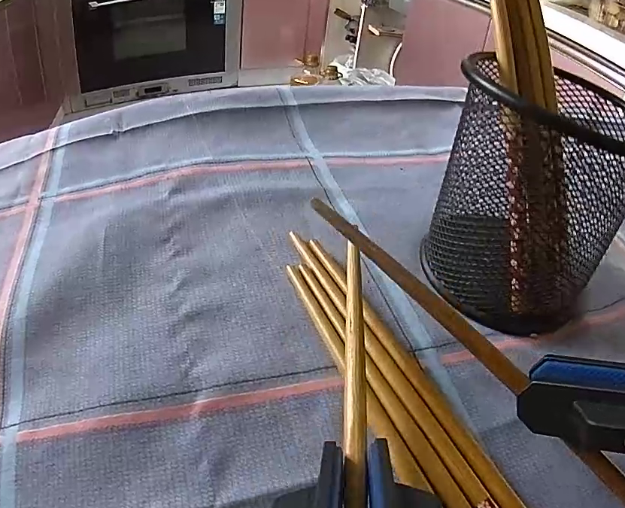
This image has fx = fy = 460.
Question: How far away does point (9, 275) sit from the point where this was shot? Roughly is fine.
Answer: about 19 centimeters

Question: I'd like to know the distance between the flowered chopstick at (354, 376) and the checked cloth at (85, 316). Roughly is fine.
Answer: about 11 centimeters

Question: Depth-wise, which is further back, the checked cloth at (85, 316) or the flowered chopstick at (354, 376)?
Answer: the checked cloth

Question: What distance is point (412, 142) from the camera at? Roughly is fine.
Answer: about 31 centimeters

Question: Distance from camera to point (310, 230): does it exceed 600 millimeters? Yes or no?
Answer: no

